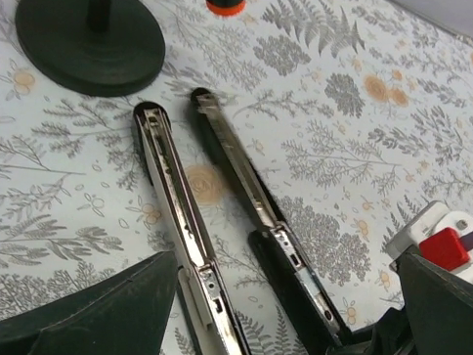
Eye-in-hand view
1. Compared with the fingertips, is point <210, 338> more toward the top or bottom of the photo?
Bottom.
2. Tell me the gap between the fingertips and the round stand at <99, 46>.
279 mm.
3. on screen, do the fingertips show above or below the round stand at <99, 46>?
Below.
